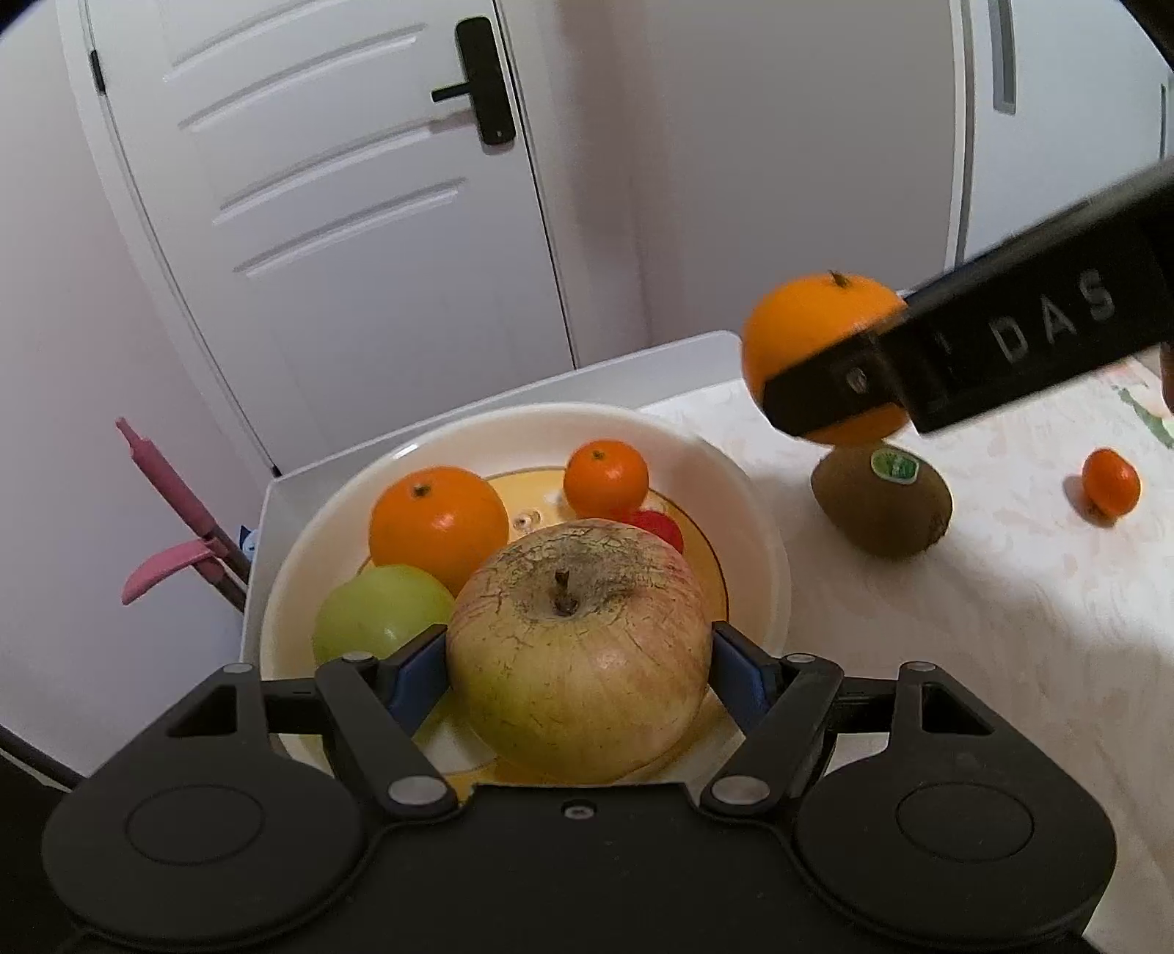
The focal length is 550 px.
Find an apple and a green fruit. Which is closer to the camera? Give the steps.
Apple: at (579, 649), depth ≈ 11.4 cm
Green fruit: at (378, 612), depth ≈ 16.0 cm
Comparison: 11.4 < 16.0
Answer: apple
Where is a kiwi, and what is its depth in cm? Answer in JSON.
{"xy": [880, 501], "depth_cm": 19.4}
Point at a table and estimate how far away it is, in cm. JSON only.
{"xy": [990, 623], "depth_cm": 17.5}
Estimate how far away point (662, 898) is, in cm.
4.4
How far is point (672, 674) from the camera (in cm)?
11.6
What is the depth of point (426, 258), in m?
0.99
